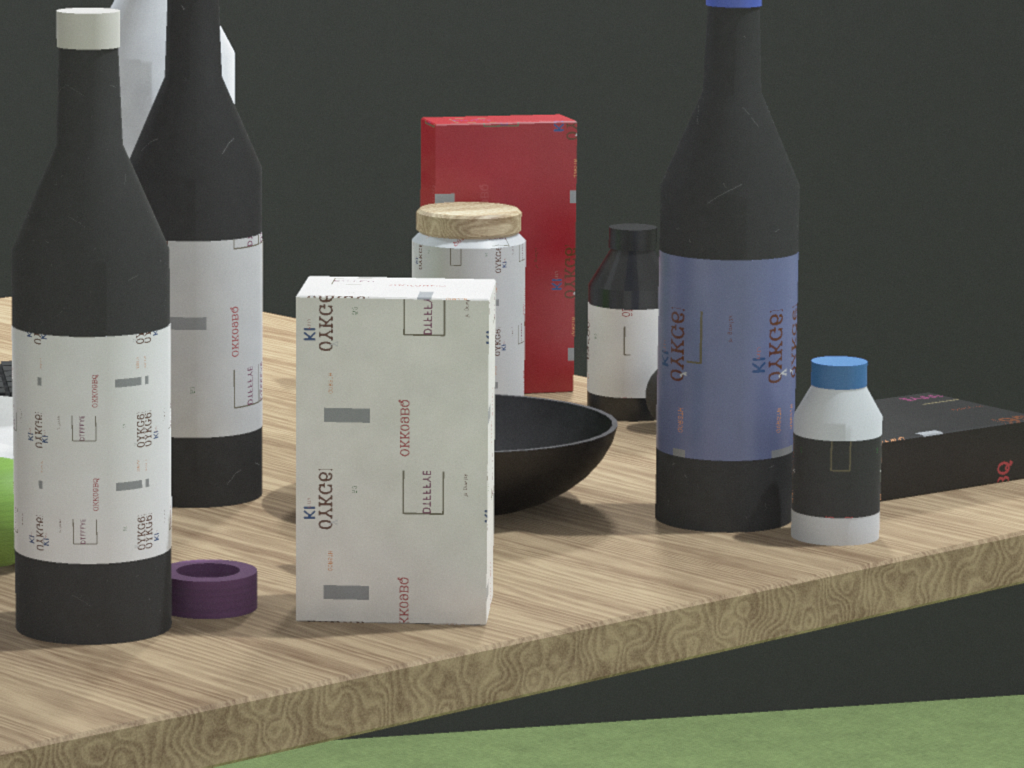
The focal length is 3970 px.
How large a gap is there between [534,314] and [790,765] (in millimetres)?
2333

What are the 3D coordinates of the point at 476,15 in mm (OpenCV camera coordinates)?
(-43, -444, 4784)

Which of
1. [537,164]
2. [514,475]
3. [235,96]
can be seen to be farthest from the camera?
[235,96]

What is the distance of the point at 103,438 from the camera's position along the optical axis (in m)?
1.889

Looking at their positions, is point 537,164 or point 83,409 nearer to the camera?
point 83,409

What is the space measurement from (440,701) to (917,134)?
10.343 ft

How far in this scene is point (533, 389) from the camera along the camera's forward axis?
8.406 feet

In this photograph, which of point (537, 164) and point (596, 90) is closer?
point (537, 164)

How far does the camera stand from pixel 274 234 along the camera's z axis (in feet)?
15.629

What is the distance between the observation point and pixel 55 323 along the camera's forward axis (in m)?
1.880

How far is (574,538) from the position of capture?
214.6cm

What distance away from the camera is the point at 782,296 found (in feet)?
7.063

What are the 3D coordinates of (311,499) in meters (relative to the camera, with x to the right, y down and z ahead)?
(-0.098, 0.057, 1.944)

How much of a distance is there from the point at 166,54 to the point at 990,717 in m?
3.008

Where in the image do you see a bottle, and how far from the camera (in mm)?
(624, 324), 2462 mm

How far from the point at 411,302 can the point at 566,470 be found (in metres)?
0.274

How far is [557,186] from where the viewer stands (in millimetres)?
2542

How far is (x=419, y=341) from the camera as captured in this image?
1928 mm
